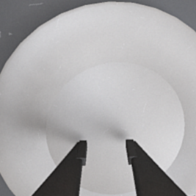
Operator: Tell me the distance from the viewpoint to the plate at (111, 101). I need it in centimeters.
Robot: approximately 16.6 cm
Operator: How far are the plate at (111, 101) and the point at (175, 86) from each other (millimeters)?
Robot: approximately 58 mm
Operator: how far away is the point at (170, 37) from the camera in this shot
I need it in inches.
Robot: approximately 6.0 in
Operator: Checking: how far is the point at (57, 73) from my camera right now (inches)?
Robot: approximately 6.1 in
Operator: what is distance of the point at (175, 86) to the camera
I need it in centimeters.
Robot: approximately 16.8 cm
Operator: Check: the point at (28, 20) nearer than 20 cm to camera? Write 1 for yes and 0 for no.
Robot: 1
